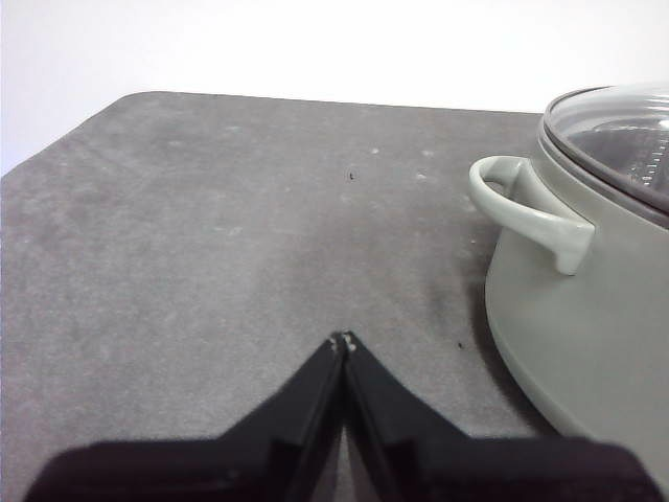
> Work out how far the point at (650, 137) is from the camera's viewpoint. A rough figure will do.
31 cm
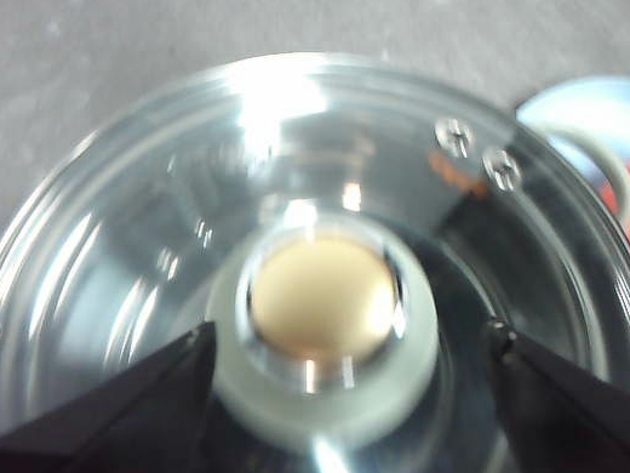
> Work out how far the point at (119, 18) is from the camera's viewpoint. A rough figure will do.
42 cm
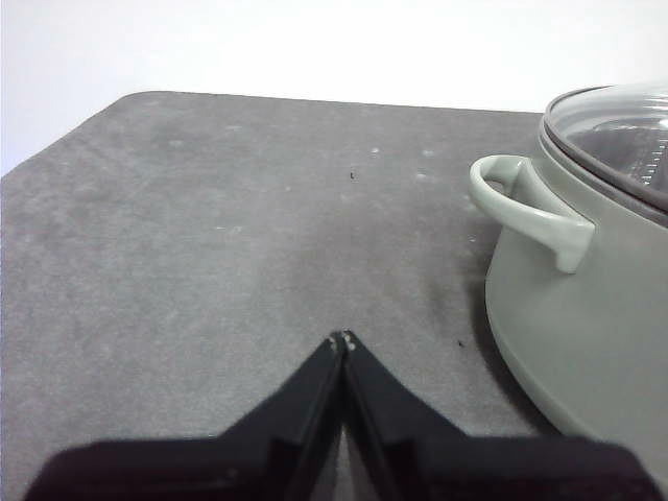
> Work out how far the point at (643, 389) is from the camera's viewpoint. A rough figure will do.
18 cm
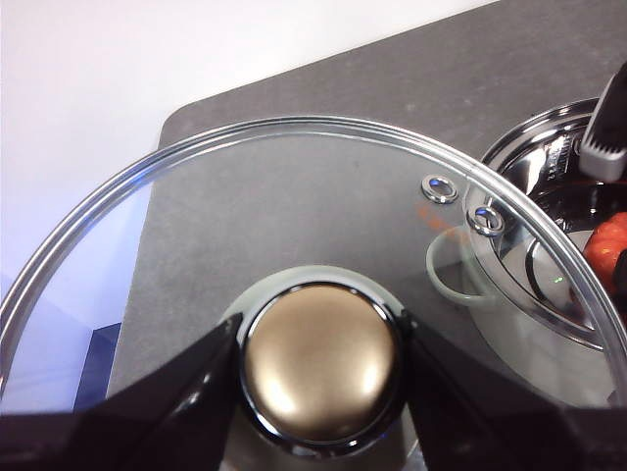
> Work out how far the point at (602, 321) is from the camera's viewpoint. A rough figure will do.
16 cm
